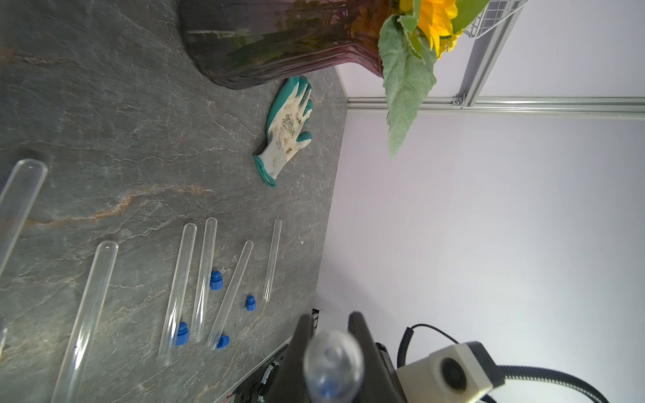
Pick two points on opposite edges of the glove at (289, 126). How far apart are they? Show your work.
Real span ≈ 20.9 cm
Endpoints: (269, 185), (306, 79)
Span in pixels = √((306 - 269)² + (185 - 79)²) = 112 px
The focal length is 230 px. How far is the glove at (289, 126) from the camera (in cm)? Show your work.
Depth = focal length × real span / span in pixels = 230 × 20.9 / 112 = 42.9 cm
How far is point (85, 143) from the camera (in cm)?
17.6
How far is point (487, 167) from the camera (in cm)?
69.2
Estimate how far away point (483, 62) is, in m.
0.54
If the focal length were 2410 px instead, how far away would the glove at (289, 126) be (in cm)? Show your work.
Depth = focal length × real span / span in pixels = 2410 × 20.9 / 112 = 449.7 cm
